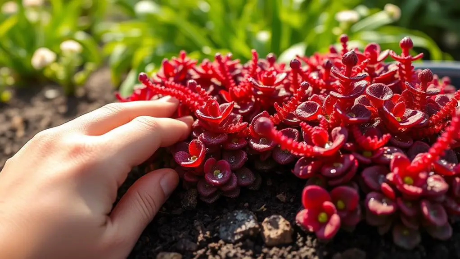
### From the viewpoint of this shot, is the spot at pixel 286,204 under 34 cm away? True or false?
false

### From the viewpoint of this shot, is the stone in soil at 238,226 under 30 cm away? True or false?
false

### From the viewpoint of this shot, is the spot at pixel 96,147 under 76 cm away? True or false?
true

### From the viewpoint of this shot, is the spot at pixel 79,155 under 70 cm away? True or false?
true

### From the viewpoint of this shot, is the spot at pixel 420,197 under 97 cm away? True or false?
true

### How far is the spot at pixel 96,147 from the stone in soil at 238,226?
10.6 cm

